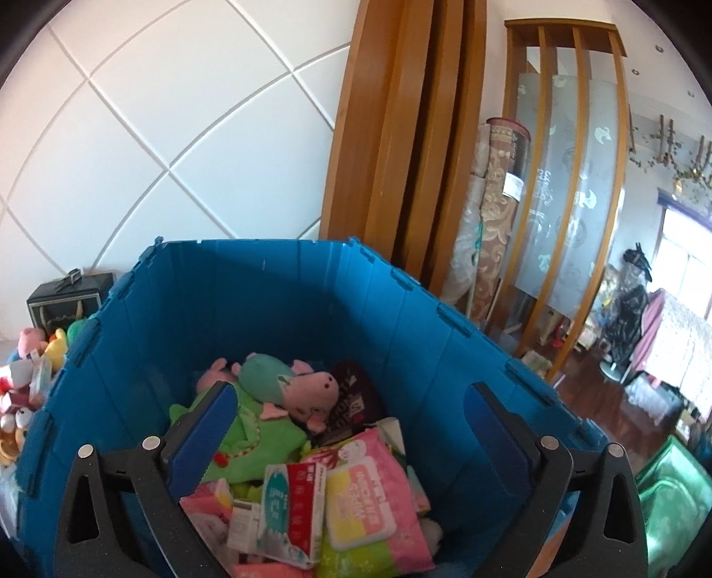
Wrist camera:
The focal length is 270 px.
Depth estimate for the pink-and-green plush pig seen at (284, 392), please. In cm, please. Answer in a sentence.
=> Looking through the camera, the pink-and-green plush pig seen at (284, 392) is about 44.8 centimetres away.
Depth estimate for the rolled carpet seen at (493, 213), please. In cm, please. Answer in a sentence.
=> Looking through the camera, the rolled carpet seen at (493, 213) is about 101.5 centimetres away.
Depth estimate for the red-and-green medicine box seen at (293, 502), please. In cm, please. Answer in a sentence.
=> Looking through the camera, the red-and-green medicine box seen at (293, 502) is about 22.1 centimetres away.
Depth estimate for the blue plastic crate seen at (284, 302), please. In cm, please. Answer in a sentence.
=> Looking through the camera, the blue plastic crate seen at (284, 302) is about 59.6 centimetres away.
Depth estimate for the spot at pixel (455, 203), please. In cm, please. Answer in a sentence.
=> Looking through the camera, the spot at pixel (455, 203) is about 90.3 centimetres away.
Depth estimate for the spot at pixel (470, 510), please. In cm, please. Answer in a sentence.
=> Looking through the camera, the spot at pixel (470, 510) is about 23.9 centimetres away.
